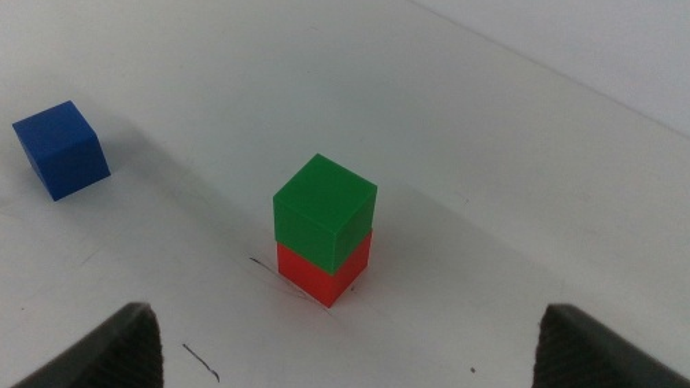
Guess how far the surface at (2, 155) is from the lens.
The depth is 0.526 metres.
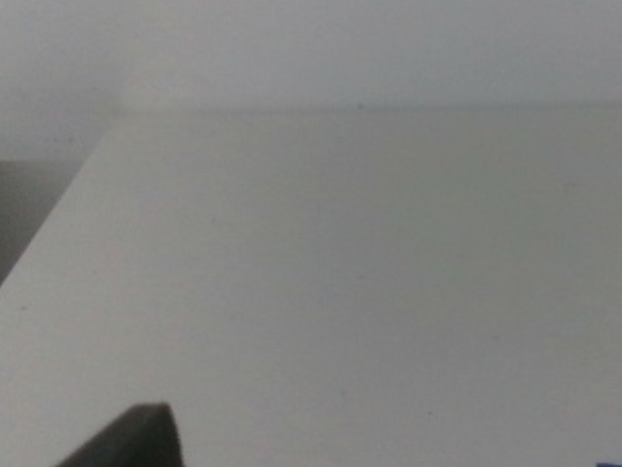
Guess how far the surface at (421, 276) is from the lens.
The depth is 0.450 metres.
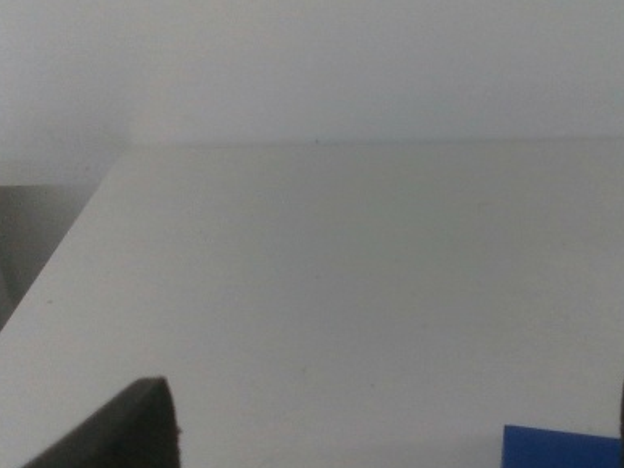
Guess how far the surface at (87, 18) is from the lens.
The depth is 0.616 metres.
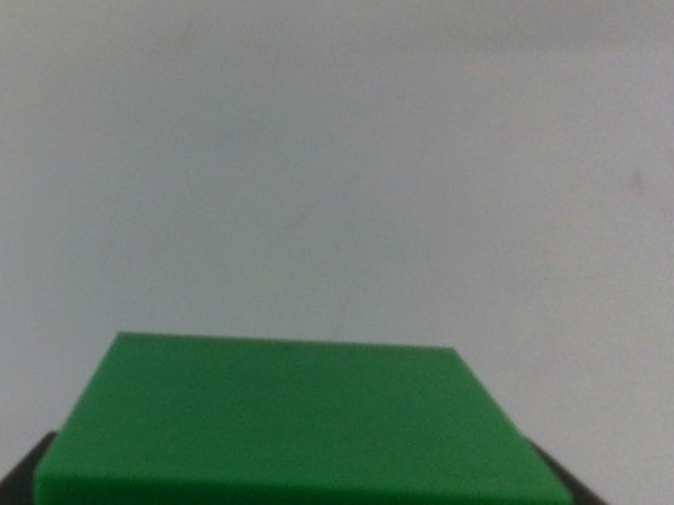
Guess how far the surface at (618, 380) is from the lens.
The depth is 0.265 metres.
